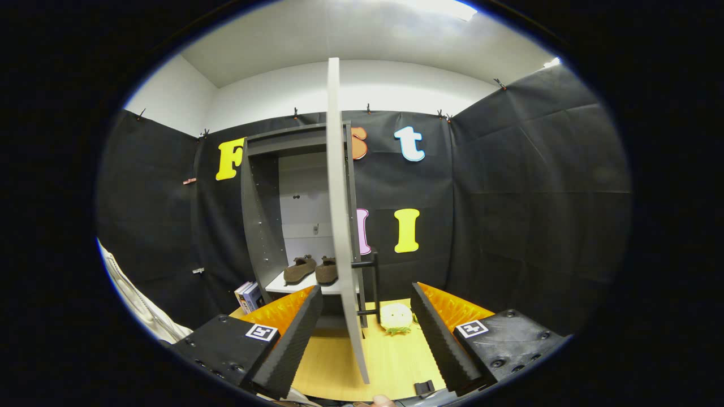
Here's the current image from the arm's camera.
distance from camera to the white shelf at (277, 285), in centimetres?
54.2 cm or so.
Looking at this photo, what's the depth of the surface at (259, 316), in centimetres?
Somewhere near 8.1 cm.
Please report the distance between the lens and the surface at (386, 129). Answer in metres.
0.950 m, roughly.
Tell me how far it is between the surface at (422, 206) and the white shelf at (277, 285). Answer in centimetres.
I'd say 81.8 cm.
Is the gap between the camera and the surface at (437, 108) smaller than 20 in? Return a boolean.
False
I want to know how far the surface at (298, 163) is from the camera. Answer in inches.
The camera is 30.8 in from the surface at (298, 163).
